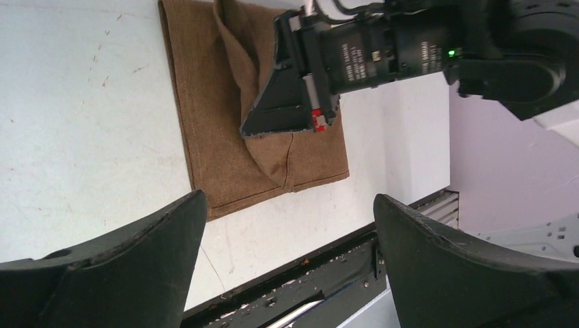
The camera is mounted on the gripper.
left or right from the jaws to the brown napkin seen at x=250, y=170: left
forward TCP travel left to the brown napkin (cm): 15
